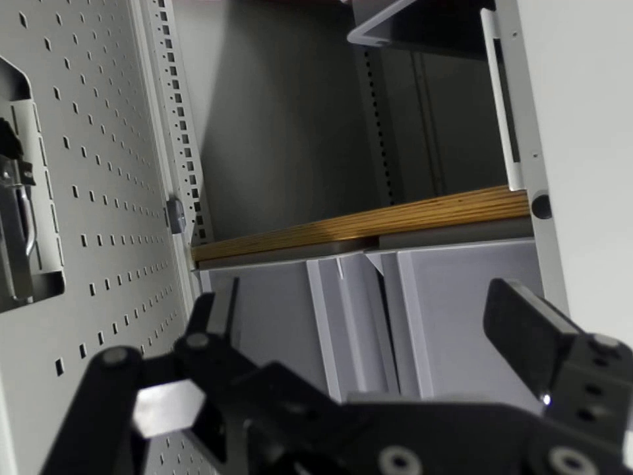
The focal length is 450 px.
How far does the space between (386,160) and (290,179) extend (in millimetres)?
307

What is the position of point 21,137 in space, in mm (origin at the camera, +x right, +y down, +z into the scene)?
(-195, -66, 281)

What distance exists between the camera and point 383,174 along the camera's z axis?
1174 mm

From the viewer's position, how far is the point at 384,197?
1172mm

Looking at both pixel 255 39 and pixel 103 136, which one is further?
pixel 255 39

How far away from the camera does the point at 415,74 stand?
1127 millimetres

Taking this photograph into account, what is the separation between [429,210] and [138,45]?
651mm

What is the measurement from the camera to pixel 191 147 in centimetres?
82.1

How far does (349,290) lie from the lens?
50.0 centimetres

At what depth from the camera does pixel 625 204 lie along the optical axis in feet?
0.849

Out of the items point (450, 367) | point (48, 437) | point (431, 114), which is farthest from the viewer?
point (431, 114)

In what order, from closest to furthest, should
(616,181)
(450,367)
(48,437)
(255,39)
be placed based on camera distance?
(48,437) < (616,181) < (450,367) < (255,39)

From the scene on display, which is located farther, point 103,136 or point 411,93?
point 411,93

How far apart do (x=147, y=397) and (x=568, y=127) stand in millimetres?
269

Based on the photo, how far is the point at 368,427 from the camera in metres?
0.083

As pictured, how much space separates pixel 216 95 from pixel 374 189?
471 millimetres

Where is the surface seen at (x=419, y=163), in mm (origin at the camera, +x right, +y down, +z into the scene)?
(252, -182, 1148)

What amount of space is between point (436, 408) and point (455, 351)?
1.117ft

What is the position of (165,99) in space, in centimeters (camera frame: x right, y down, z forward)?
(-27.4, -25.2, 79.8)

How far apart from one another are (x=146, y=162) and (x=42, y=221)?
39.9cm

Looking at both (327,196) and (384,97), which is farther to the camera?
(384,97)

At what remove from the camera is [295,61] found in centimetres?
104.3

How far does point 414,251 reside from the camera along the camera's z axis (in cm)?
41.3
